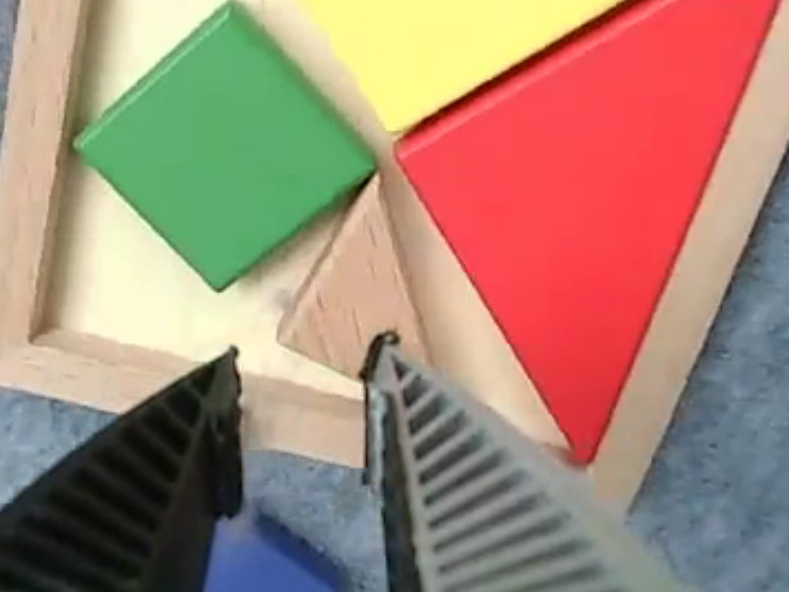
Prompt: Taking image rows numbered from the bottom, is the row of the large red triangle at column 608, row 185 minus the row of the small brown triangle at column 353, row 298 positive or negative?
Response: positive

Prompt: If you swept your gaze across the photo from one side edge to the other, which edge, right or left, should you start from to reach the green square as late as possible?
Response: right

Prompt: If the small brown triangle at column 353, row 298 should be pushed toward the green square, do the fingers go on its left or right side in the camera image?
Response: right

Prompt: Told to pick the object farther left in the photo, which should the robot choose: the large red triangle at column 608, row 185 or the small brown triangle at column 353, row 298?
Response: the small brown triangle

